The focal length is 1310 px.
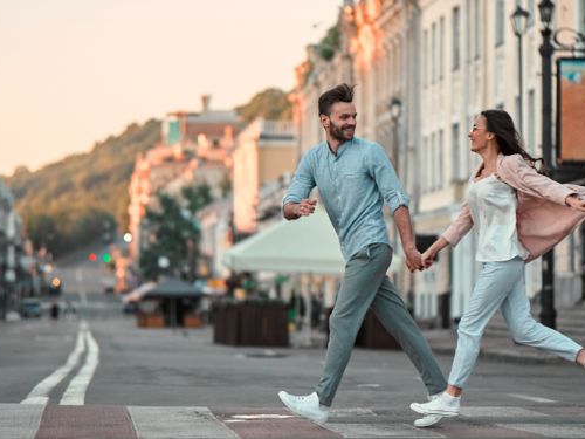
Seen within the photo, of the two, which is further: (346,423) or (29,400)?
(29,400)

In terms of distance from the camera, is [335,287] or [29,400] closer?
[29,400]

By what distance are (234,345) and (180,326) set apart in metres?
41.8

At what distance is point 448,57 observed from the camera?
4224cm

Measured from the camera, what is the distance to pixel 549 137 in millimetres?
21602

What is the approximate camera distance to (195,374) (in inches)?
585

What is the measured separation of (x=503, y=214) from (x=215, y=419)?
2.14 m

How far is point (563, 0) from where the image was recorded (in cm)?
3175

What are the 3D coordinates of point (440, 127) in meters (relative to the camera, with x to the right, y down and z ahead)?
(4.86, -3.03, 43.08)

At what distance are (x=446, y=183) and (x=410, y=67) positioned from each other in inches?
245

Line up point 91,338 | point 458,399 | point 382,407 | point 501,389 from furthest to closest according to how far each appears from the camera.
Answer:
point 91,338
point 501,389
point 382,407
point 458,399

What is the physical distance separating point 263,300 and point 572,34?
9.76m

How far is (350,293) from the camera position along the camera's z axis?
7.56 metres

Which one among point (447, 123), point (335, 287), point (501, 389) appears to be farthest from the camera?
point (335, 287)

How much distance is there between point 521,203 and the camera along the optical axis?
26.3 ft

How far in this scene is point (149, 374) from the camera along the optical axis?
14.6 metres

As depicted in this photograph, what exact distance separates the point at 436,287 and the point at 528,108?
424 inches

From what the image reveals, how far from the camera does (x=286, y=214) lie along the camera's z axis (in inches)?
304

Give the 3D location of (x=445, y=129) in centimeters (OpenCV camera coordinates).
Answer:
(494, -291, 4246)

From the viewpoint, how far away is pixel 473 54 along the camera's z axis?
3969 centimetres

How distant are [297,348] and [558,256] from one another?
8449 mm

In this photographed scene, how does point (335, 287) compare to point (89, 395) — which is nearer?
point (89, 395)

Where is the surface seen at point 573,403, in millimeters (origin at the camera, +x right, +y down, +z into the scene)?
(2191, 1430, 10240)
